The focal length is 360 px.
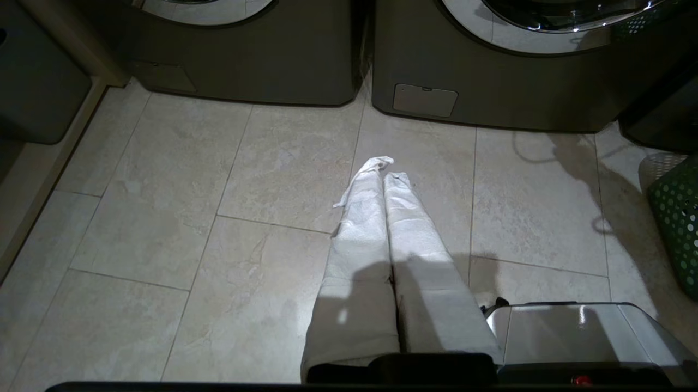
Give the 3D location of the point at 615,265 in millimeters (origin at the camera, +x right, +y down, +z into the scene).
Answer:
(673, 163, 868)

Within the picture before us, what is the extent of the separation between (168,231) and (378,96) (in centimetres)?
69.8

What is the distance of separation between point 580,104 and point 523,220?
1.082 ft

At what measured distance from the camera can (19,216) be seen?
95.9 cm

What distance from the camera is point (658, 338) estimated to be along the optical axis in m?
0.568

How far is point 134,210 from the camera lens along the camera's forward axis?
0.992 meters

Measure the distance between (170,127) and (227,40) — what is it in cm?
38.1

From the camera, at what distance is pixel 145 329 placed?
872 millimetres

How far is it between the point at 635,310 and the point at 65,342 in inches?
48.74

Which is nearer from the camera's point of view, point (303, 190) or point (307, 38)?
point (307, 38)

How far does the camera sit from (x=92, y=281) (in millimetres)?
925

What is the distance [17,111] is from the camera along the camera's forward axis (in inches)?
34.69

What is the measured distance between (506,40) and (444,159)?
0.359 m

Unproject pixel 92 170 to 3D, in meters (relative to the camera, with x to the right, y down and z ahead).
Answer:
(-0.759, -0.092, 1.046)

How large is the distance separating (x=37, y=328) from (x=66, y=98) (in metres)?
0.636

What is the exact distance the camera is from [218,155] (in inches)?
41.33

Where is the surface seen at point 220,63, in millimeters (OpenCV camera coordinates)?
(-344, -372, 953)

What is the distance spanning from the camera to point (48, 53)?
0.934 metres

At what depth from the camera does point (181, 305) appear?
0.889 m
